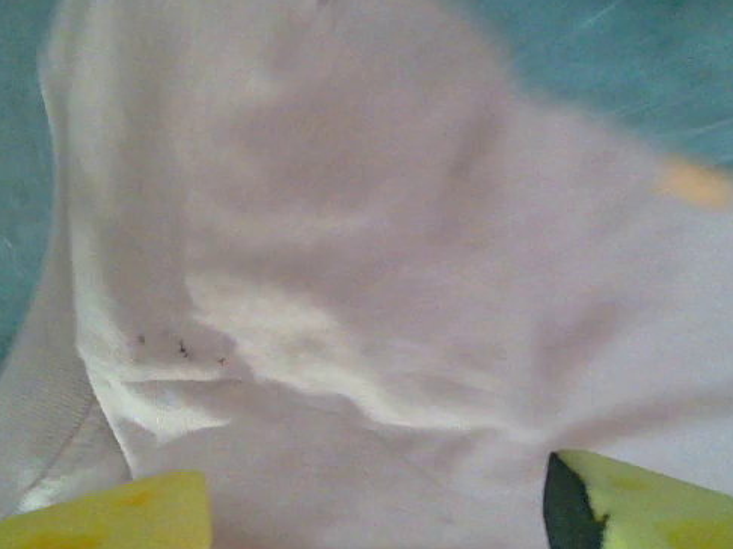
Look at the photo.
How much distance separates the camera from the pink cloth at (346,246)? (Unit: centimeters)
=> 15.3 centimeters
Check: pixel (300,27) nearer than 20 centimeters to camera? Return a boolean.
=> true
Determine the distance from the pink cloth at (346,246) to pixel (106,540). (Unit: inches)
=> 3.8 inches
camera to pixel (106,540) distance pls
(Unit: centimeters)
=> 6.8 centimeters
